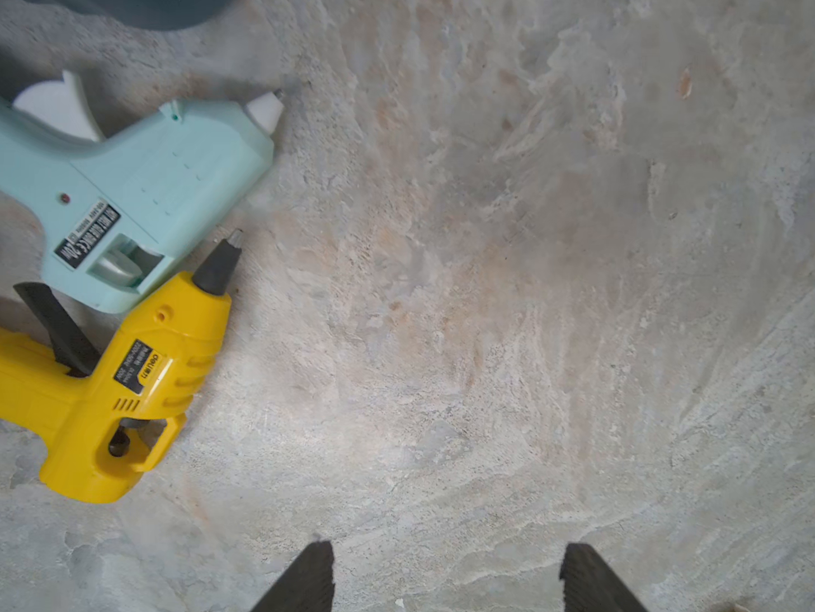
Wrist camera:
The horizontal offset in the image from the tool tip to the pale blue glue gun is 5.0 inches to the left.
To be level with the pale blue glue gun, the gripper must still advance 3.6 inches.
In the gripper frame, the vertical correction needed to align with the pale blue glue gun is 2.7 inches up.
